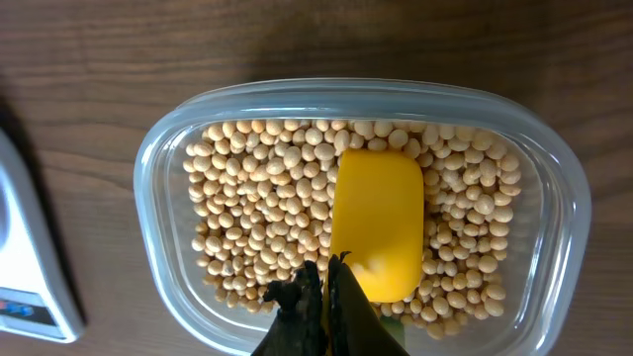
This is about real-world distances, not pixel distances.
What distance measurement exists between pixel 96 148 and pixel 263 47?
0.139m

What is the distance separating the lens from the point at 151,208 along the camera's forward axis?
133 mm

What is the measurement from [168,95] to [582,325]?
0.279m

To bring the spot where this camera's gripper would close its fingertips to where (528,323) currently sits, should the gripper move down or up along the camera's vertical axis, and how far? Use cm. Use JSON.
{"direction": "down", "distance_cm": 2.0}

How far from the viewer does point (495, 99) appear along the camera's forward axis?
9.6 cm

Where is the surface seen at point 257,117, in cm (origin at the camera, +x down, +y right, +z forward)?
(-2.2, -2.0, 11.7)

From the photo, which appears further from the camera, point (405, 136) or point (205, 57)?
point (205, 57)

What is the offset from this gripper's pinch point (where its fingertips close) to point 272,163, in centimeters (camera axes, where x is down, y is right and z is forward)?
(-4.0, -1.7, 3.8)

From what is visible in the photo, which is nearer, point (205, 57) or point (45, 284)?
point (205, 57)

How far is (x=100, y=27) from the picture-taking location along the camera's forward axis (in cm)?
18.7

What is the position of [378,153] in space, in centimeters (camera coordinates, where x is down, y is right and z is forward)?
(-0.9, 2.5, 12.3)

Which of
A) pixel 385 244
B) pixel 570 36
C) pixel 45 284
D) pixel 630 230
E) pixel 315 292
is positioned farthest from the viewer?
pixel 45 284

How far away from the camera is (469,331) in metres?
0.136

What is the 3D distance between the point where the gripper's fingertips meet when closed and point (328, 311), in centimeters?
2.2

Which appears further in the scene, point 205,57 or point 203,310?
point 205,57

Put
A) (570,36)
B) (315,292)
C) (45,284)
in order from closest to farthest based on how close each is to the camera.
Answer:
(315,292) < (570,36) < (45,284)

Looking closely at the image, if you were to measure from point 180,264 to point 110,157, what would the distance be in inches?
4.56

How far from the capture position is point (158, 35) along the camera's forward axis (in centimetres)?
18.1

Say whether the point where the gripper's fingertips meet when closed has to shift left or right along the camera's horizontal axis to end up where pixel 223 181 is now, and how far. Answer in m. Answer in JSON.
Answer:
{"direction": "left", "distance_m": 0.039}

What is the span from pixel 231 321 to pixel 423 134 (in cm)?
12.2

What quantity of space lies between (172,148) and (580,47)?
0.598ft

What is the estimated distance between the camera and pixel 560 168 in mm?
96

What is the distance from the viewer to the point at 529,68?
0.489 feet

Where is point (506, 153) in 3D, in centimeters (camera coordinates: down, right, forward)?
(-0.8, 6.9, 11.4)

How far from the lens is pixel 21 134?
22.6cm

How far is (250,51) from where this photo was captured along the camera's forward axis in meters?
0.173

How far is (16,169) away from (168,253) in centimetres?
16.3
